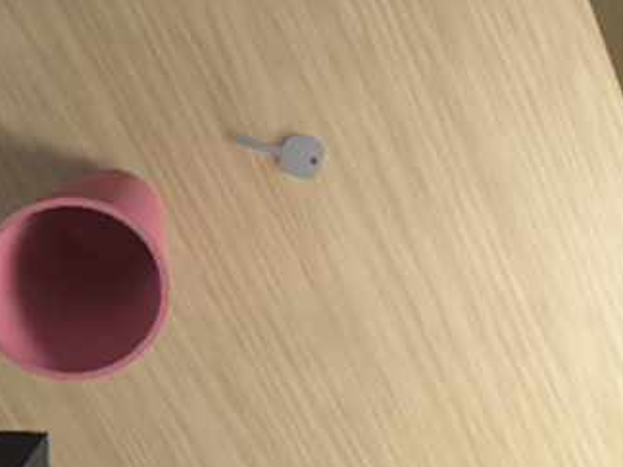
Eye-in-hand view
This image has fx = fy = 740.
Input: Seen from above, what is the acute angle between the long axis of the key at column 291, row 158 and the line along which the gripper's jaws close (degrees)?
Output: 17°
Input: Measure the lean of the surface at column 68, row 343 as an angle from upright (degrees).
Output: 6°
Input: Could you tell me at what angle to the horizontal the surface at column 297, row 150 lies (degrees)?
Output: 1°
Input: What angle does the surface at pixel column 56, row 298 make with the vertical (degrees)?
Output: 6°
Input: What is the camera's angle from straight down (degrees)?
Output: 18°
